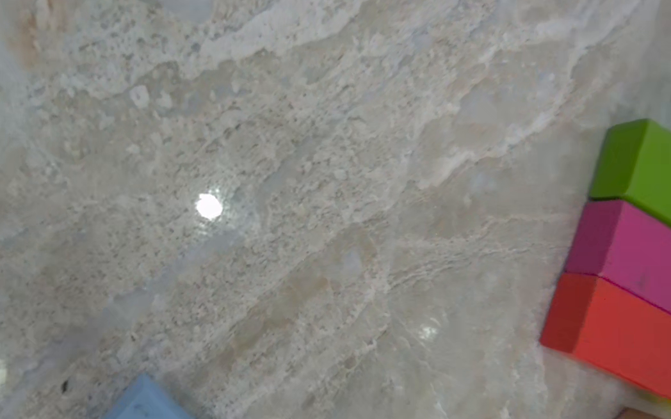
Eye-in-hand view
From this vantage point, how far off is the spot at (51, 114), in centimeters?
~11.3 cm.
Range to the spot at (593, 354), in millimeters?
~183 mm.
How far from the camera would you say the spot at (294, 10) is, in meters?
~0.149 m.
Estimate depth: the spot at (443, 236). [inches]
~6.8 in.
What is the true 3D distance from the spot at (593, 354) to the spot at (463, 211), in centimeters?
~7.0 cm.
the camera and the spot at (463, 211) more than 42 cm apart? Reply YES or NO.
NO.
